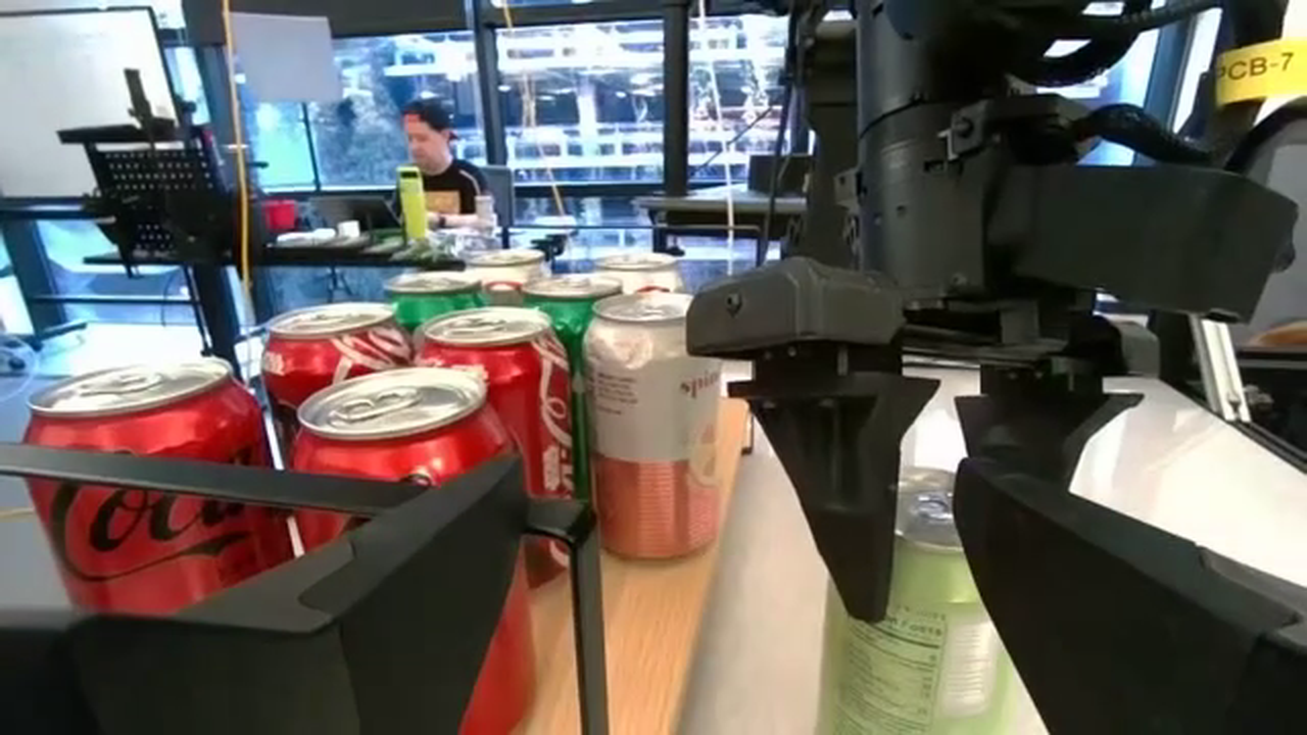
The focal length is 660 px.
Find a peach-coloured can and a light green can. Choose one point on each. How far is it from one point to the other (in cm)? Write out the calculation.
Peach-coloured can: pixel (650, 386), depth ≈ 30.0 cm
Light green can: pixel (920, 674), depth ≈ 21.2 cm
Difference in the image plane ≈ 12.7 cm
Depth difference = 30.0 - 21.2 = 8.8 cm
Straight-line distance = sqrt(difference in the image plane^2 + depth difference^2) = sqrt(12.7^2 + 8.8^2) = 15.5 cm
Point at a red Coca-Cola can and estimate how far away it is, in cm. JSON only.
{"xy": [156, 550], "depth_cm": 20.5}
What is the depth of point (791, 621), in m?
0.35
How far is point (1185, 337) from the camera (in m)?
0.66
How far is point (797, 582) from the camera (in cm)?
37.7
